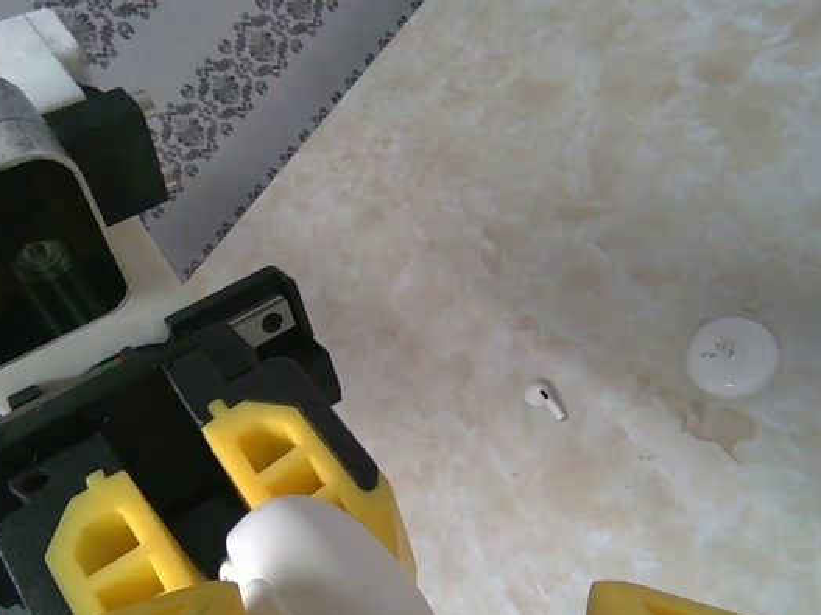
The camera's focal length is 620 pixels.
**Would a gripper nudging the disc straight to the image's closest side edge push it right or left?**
right

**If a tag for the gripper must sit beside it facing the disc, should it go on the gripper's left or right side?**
right

